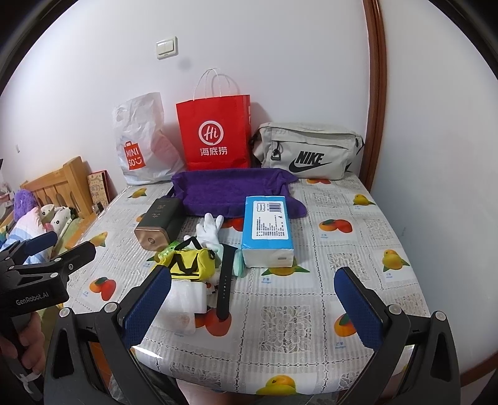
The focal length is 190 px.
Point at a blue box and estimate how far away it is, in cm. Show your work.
Location: (267, 239)
Opposite edges: (242, 231), (290, 231)
Size in the image = 290 − 242 = 48 px
Real size ≈ 8.6 cm
Depth = focal length × real size / size in the image = 190 × 8.6 / 48 = 34.0 cm
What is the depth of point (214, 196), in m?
0.55
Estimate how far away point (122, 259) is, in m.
0.35
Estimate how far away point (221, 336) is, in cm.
24.1
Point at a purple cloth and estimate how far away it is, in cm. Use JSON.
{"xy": [215, 192], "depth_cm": 56.8}
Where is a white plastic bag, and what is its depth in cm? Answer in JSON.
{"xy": [147, 156], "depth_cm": 55.3}
